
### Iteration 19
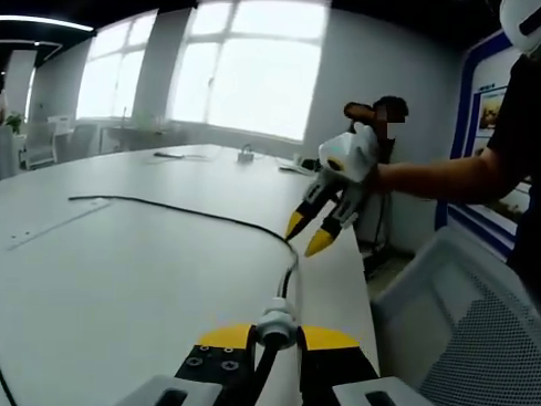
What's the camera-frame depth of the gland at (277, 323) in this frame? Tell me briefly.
The gland at (277, 323) is at a depth of 106 millimeters.

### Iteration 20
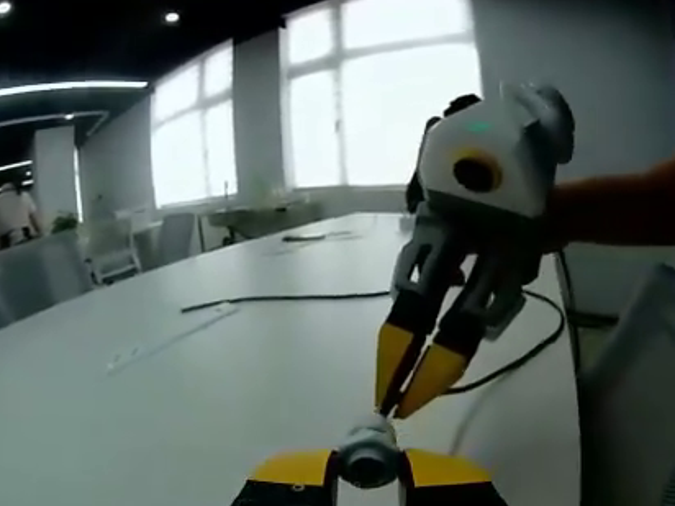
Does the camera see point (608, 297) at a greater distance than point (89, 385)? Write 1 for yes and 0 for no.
1
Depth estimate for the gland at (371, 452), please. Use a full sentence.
Looking through the camera, the gland at (371, 452) is about 103 millimeters away.
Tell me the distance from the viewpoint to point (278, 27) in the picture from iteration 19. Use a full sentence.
The photo places point (278, 27) in the picture from iteration 19 at a depth of 2127 millimeters.
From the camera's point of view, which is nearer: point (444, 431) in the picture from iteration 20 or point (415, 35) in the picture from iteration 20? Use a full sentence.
Between point (444, 431) in the picture from iteration 20 and point (415, 35) in the picture from iteration 20, the lens is nearest to point (444, 431) in the picture from iteration 20.

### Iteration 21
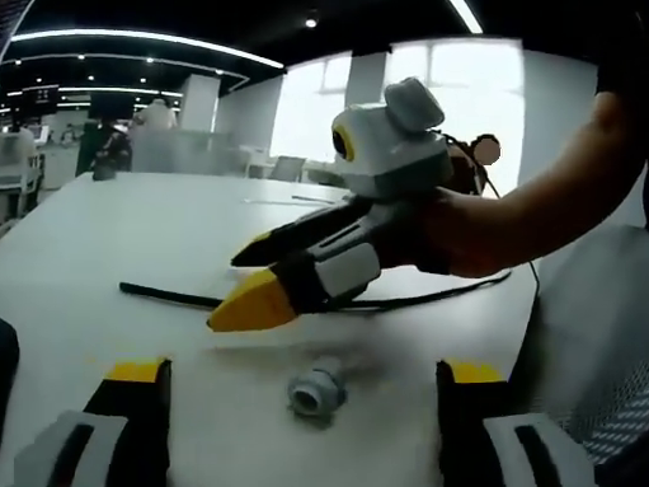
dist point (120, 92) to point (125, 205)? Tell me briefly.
distance from point (120, 92) to point (125, 205) is roughly 6454 millimeters
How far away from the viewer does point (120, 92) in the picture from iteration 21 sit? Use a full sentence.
Measured from the camera, point (120, 92) in the picture from iteration 21 is 4017 millimeters away.
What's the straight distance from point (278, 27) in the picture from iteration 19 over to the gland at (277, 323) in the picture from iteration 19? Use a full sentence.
The distance separating point (278, 27) in the picture from iteration 19 and the gland at (277, 323) in the picture from iteration 19 is roughly 2902 millimeters.
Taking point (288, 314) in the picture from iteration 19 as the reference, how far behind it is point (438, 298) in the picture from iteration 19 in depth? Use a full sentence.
The range offset of point (438, 298) in the picture from iteration 19 beyond point (288, 314) in the picture from iteration 19 is 108 millimeters.
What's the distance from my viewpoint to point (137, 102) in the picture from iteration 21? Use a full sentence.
Measured from the camera, point (137, 102) in the picture from iteration 21 is 4461 millimeters away.
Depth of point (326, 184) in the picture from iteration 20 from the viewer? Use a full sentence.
The depth at point (326, 184) in the picture from iteration 20 is 3033 millimeters.
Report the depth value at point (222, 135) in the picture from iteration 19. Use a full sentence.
From the lens, point (222, 135) in the picture from iteration 19 is about 2597 millimeters away.
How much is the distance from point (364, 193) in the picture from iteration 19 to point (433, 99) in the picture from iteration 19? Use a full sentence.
distance from point (364, 193) in the picture from iteration 19 to point (433, 99) in the picture from iteration 19 is roughly 2465 millimeters
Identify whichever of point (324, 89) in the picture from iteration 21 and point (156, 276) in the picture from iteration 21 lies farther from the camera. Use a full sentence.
Of point (324, 89) in the picture from iteration 21 and point (156, 276) in the picture from iteration 21, the one farther from the camera is point (324, 89) in the picture from iteration 21.
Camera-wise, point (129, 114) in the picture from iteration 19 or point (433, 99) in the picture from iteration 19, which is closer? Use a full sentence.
Between point (129, 114) in the picture from iteration 19 and point (433, 99) in the picture from iteration 19, the one that comes first in depth is point (433, 99) in the picture from iteration 19.
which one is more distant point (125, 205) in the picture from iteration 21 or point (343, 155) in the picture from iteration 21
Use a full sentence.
Out of point (125, 205) in the picture from iteration 21 and point (343, 155) in the picture from iteration 21, the one further from the camera is point (125, 205) in the picture from iteration 21.
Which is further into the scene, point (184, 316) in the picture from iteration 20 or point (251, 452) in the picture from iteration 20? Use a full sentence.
In terms of distance to the camera, between point (184, 316) in the picture from iteration 20 and point (251, 452) in the picture from iteration 20 the larger belongs to point (184, 316) in the picture from iteration 20.
